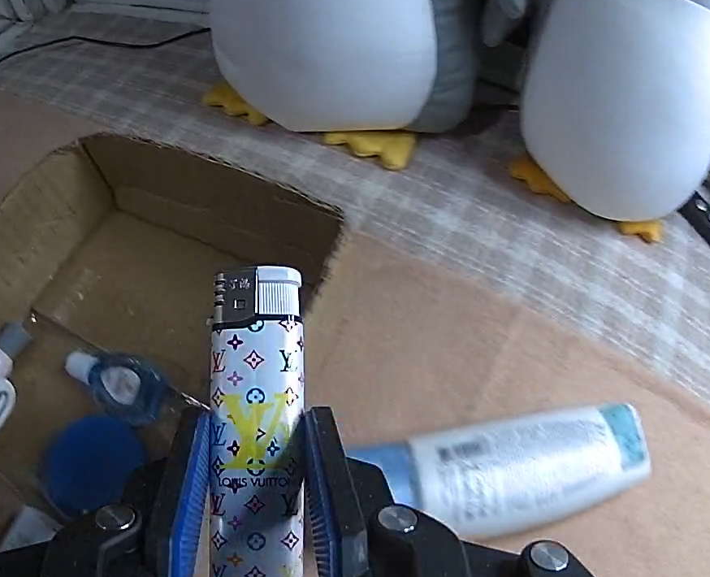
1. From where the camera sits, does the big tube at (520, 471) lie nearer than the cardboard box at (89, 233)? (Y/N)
Y.
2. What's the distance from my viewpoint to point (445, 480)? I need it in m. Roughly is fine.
0.18 m.
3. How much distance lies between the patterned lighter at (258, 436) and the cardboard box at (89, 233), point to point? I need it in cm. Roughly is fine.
21 cm.
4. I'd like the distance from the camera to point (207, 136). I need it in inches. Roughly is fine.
13 in.
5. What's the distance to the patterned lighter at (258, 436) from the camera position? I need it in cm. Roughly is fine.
11 cm.
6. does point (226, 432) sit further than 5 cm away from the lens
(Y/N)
Y.
